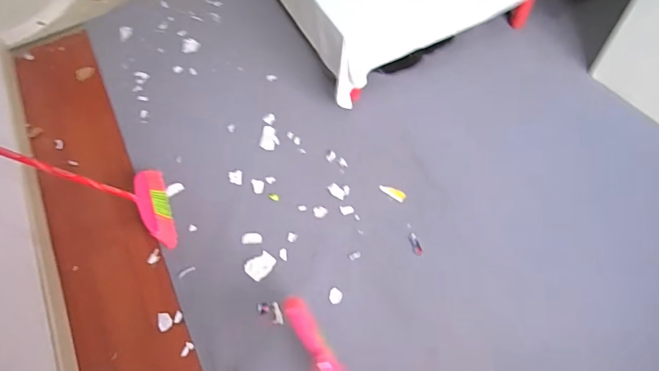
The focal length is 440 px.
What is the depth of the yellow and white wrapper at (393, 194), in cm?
176.6
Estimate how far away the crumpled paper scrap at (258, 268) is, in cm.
160.5
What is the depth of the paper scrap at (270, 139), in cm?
192.3
